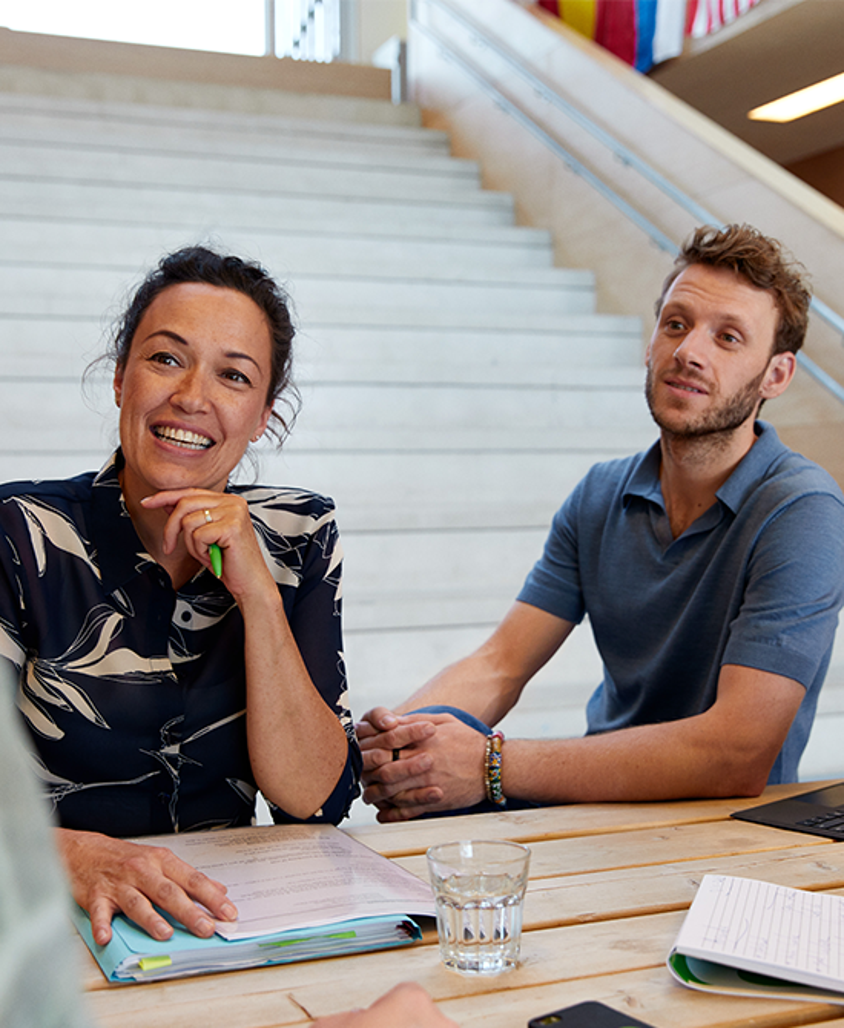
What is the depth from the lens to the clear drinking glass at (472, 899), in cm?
72.9
